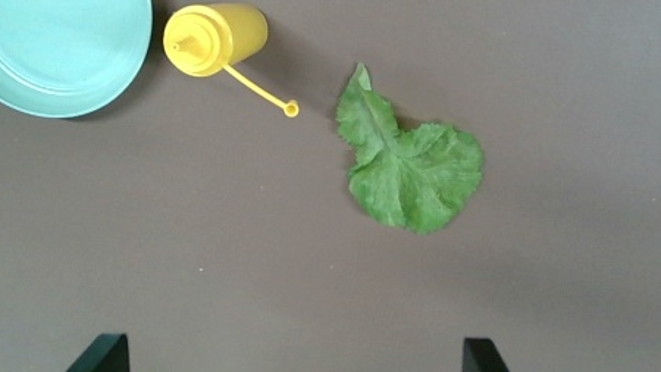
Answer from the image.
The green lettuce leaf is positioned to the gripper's right.
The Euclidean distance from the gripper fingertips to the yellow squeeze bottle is 25.4 centimeters.
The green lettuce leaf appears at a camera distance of 53.1 centimeters.
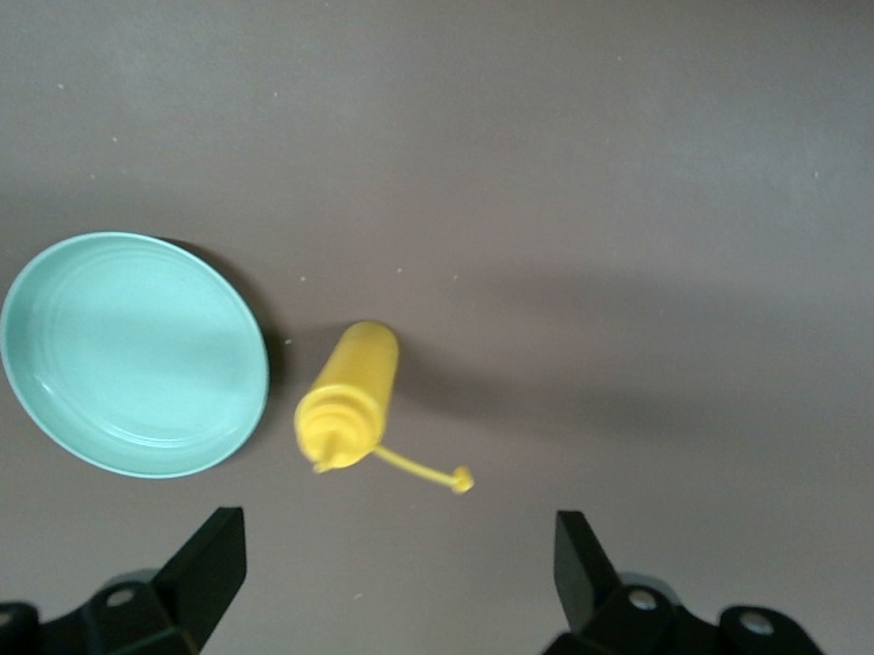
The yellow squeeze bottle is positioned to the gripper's left.
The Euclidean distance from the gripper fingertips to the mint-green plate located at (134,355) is 34.8 centimeters.
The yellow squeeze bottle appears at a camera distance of 27.7 centimeters.
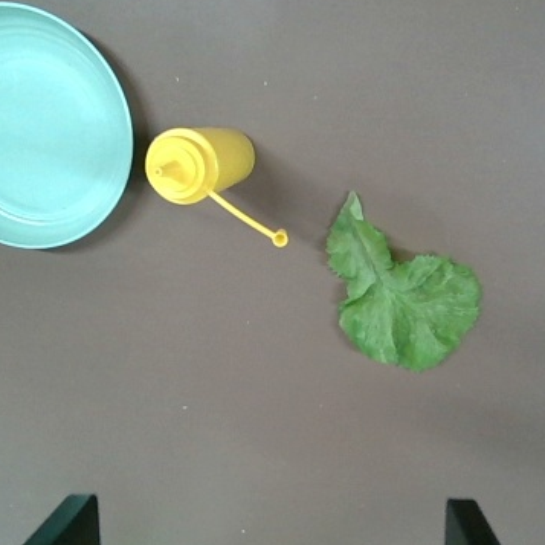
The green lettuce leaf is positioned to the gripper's right.
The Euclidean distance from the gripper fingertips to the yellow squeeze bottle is 25.2 centimeters.
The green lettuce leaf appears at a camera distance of 52.5 centimeters.
